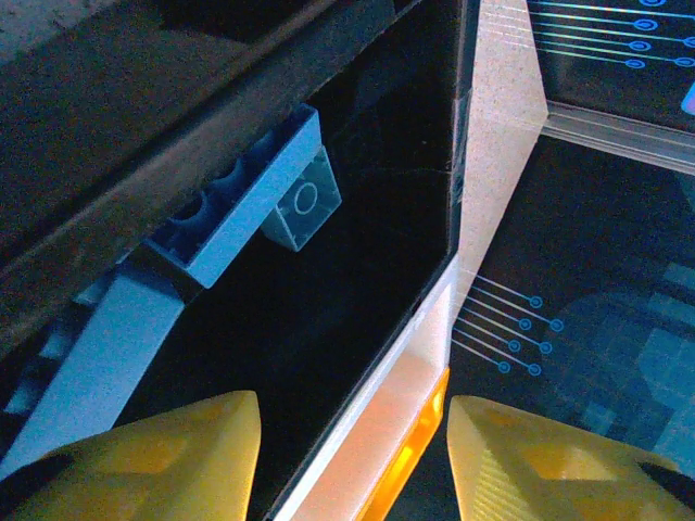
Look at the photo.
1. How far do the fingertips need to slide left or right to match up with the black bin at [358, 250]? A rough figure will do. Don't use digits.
two millimetres to the right
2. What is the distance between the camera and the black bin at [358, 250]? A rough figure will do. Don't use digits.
one hundred seventy-three millimetres
